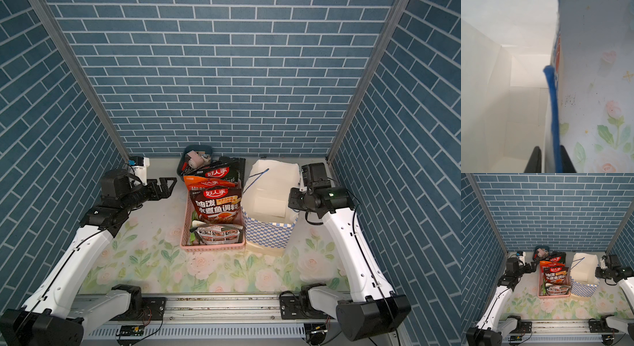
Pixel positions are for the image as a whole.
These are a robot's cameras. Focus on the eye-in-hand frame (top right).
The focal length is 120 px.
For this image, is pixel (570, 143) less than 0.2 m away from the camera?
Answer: No
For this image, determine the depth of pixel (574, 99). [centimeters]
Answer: About 33.6 cm.
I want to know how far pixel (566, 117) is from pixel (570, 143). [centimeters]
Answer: The distance is about 6.2 cm.
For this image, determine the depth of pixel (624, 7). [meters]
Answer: It's about 0.337 m away.
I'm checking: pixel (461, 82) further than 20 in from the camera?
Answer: No
